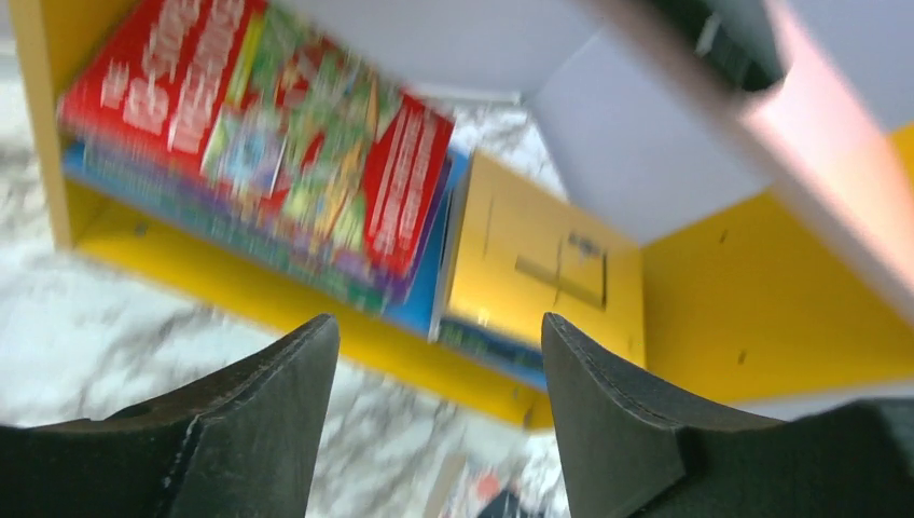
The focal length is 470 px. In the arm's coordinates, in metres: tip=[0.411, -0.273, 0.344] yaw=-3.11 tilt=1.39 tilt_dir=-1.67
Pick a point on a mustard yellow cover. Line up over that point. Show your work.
Mustard yellow cover: at (538, 259)
Going straight down, the gripper lands at: (226, 439)
Gap right in the image ≈ 0.174 m
Gap up in the image ≈ 0.132 m
Image right, in the arm's axes = (cos(yaw), sin(yaw)) = (cos(-3.11), sin(-3.11)) = (-1.000, -0.032)
Image up, in the arm's axes = (-sin(yaw), cos(yaw)) = (0.032, -1.000)
Move = gap right × image right + gap up × image up = 0.174 × (-1.000, -0.032) + 0.132 × (0.032, -1.000) = (-0.170, -0.138) m
New position = tip + move = (0.411, -0.273) + (-0.170, -0.138) = (0.241, -0.411) m
Length of the move = √((-0.170)² + (-0.138)²) = 0.219 m
Lined up already (within 0.02 m)? 0.219 ≥ 0.02, so no
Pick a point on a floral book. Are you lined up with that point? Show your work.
Floral book: at (220, 92)
Going straight down, the gripper lands at: (226, 439)
Gap right in the image ≈ -0.079 m
Gap up in the image ≈ 0.159 m
Image right, in the arm's axes = (cos(yaw), sin(yaw)) = (cos(-3.11), sin(-3.11)) = (-1.000, -0.032)
Image up, in the arm's axes = (-sin(yaw), cos(yaw)) = (0.032, -1.000)
Move = gap right × image right + gap up × image up = -0.079 × (-1.000, -0.032) + 0.159 × (0.032, -1.000) = (0.084, -0.156) m
New position = tip + move = (0.411, -0.273) + (0.084, -0.156) = (0.495, -0.429) m
Length of the move = √(0.084² + (-0.156)²) = 0.177 m
Lined up (within 0.02 m)? 0.177 ≥ 0.02, so no
